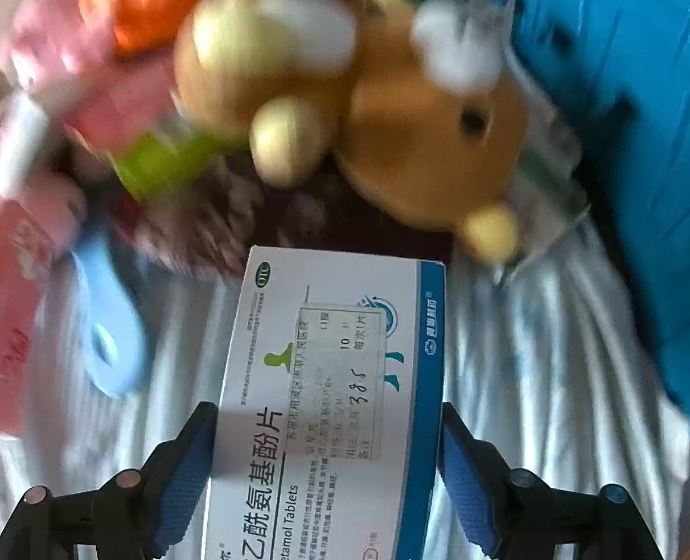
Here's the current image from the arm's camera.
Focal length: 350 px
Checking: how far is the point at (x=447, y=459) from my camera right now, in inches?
3.6 inches
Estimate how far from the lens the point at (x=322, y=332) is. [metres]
0.108 metres
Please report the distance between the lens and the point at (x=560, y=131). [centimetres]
24.4 centimetres
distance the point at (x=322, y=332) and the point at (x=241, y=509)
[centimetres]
6.1 centimetres
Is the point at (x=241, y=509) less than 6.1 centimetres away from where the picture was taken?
Nope
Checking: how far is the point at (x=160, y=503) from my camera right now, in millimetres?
57 millimetres
